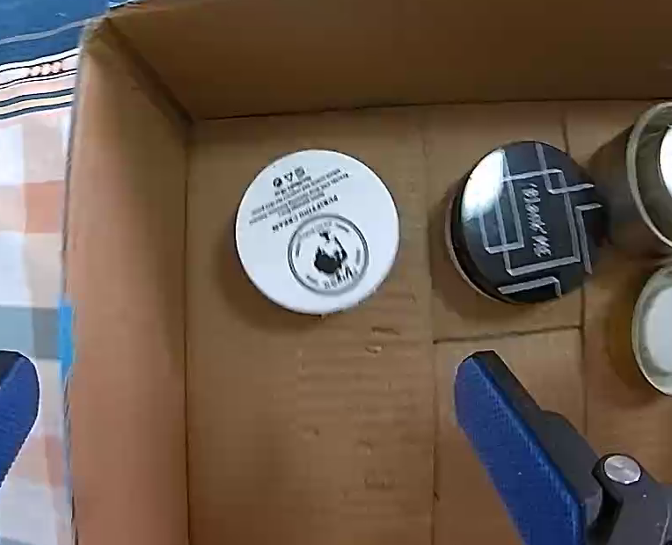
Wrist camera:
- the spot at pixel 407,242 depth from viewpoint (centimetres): 25
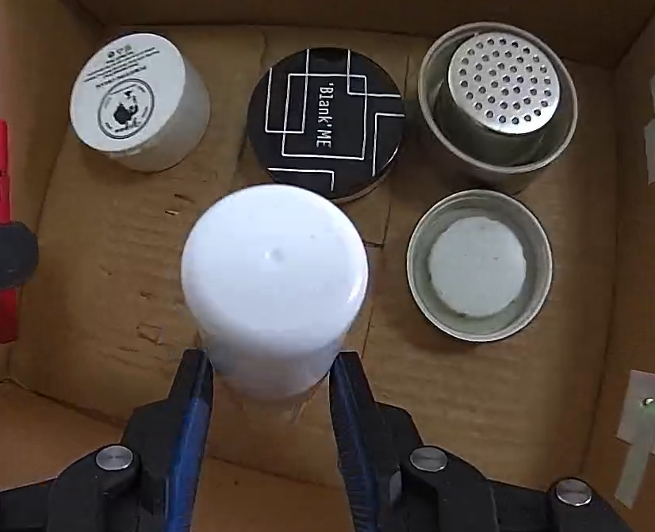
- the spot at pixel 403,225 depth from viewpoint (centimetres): 22
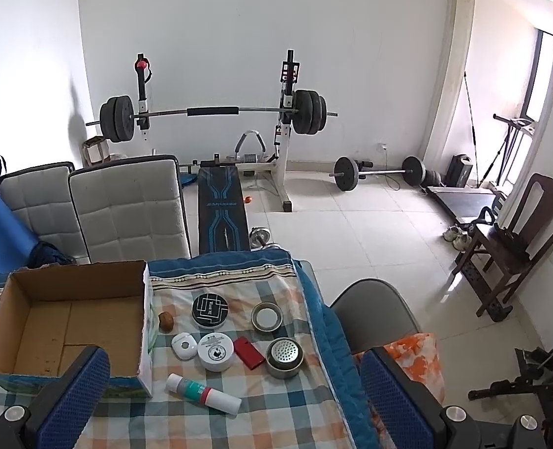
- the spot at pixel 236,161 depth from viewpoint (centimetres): 230
